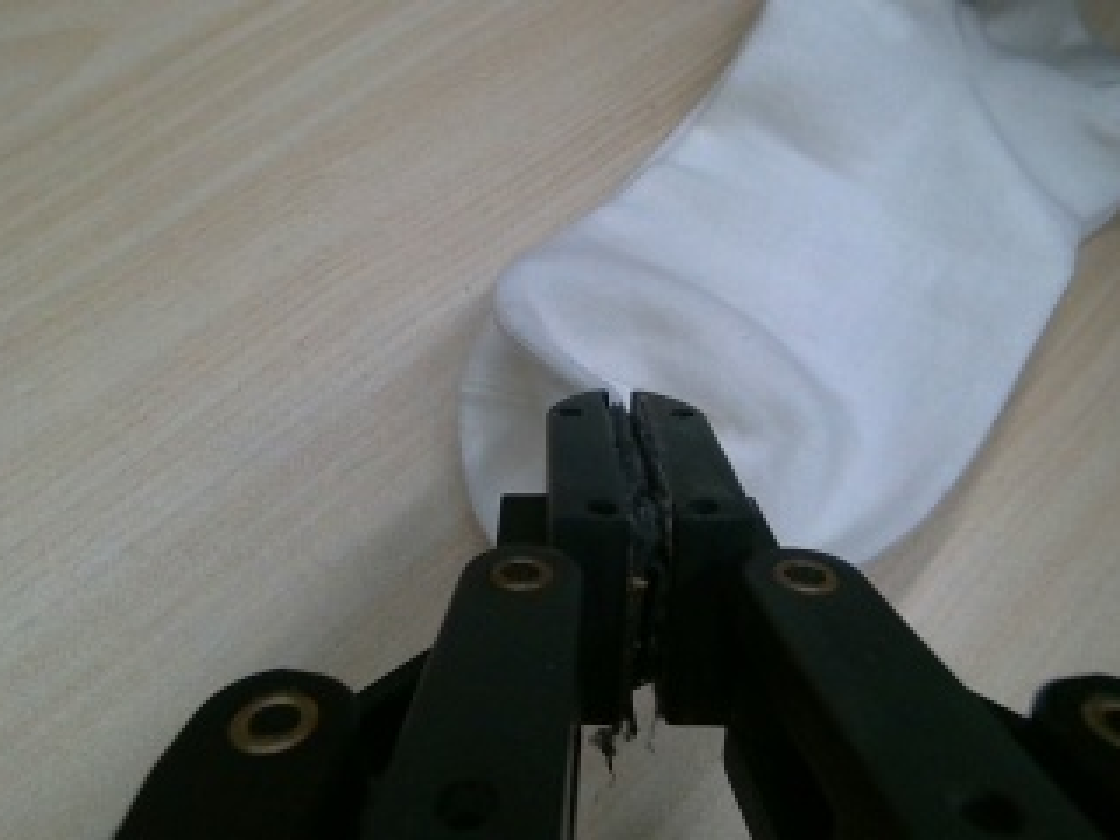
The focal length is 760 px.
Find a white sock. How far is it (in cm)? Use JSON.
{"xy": [810, 281], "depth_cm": 15.1}
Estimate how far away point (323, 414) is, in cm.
13.3
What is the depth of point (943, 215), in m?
0.164
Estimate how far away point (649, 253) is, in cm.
14.1
